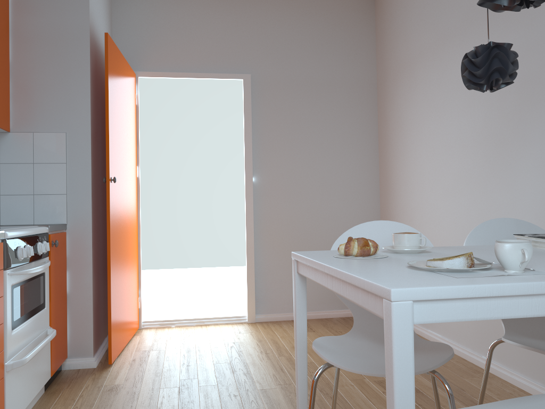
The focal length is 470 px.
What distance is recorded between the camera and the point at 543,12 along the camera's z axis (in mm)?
2213

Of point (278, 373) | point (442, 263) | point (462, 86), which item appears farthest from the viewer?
point (462, 86)

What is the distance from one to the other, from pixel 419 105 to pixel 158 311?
299 inches

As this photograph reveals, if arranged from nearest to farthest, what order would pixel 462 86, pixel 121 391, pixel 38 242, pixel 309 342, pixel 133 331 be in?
pixel 38 242
pixel 121 391
pixel 462 86
pixel 309 342
pixel 133 331

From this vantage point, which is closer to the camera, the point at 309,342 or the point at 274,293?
the point at 309,342

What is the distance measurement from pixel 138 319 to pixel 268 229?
126 cm

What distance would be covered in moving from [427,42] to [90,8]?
224 centimetres

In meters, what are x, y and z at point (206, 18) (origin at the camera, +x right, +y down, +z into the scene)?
(-0.43, -1.50, 3.92)

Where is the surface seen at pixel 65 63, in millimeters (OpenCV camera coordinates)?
(-1167, -821, 2857)

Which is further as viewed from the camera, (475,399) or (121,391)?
(121,391)

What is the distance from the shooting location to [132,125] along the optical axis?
3.59m

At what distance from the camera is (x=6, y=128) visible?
2.73m

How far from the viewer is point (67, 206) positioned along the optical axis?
9.31ft

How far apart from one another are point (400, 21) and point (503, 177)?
1.72 meters

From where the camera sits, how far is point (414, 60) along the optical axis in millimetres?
3446

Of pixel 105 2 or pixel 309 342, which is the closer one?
pixel 309 342

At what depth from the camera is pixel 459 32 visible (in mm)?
2883

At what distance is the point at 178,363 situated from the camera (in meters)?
2.87

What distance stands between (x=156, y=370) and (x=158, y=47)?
2506 mm

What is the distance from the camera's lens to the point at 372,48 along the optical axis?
13.6 ft

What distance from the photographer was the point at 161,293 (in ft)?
38.5

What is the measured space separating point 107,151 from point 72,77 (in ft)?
1.62

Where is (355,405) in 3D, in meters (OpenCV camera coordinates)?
(0.45, 0.96, 2.21)
